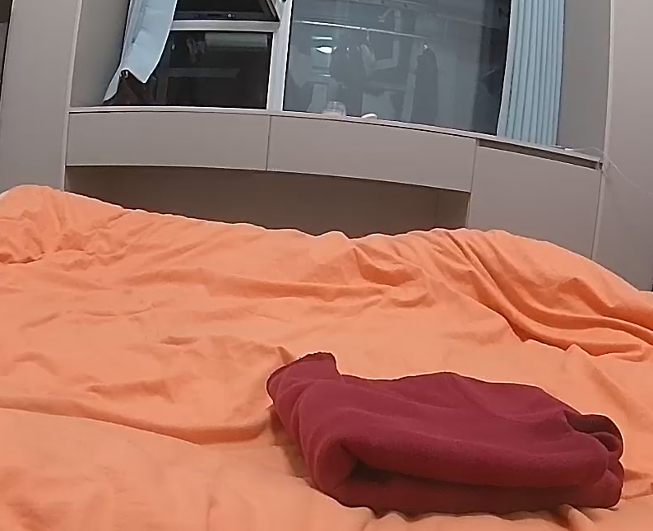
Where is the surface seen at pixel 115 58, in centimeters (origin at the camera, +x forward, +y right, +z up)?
(231.7, -83.2, 87.6)

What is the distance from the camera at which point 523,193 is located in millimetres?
2053

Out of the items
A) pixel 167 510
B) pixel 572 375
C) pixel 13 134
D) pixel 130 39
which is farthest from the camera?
pixel 130 39

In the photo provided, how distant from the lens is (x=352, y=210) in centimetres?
218.7

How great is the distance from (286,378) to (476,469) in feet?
0.769

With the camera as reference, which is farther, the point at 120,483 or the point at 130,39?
the point at 130,39

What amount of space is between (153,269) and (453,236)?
0.586m

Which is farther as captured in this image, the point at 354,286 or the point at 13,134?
the point at 13,134

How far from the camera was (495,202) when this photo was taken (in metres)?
2.056

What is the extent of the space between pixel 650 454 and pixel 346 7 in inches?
107.09

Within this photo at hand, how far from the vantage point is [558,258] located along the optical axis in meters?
1.108

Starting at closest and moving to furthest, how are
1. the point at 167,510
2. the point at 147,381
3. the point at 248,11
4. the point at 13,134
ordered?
the point at 167,510 < the point at 147,381 < the point at 13,134 < the point at 248,11

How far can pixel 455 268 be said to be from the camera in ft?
3.683

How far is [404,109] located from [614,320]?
2.073 meters

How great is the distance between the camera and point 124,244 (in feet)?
4.278

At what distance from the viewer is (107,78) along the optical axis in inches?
88.88

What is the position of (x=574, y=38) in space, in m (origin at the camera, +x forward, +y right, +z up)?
(2.320, 1.019, 0.998)

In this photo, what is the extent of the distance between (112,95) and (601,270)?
1880 millimetres

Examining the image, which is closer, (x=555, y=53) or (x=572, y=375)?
(x=572, y=375)

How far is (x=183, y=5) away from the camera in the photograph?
8.604 ft

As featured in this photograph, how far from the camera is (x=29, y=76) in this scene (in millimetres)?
1964

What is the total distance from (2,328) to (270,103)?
84.73 inches

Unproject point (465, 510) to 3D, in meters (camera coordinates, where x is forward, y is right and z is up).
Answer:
(0.315, 0.078, -0.132)
